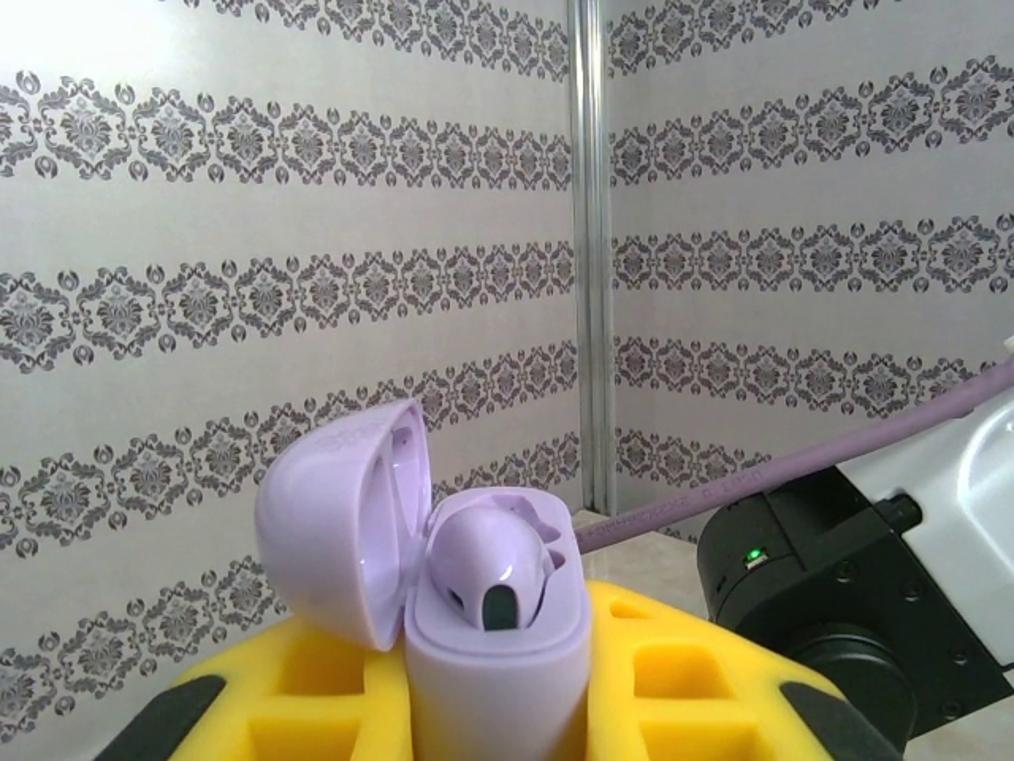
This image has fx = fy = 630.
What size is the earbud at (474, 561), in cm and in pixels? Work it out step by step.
True size ~ 1.3 cm
Opposite edges: (432, 546), (544, 587)
Size in the image = sqrt((544 - 432)**2 + (587 - 546)**2) = 119 px
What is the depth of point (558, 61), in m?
0.793
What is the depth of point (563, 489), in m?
0.898
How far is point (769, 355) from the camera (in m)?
0.725
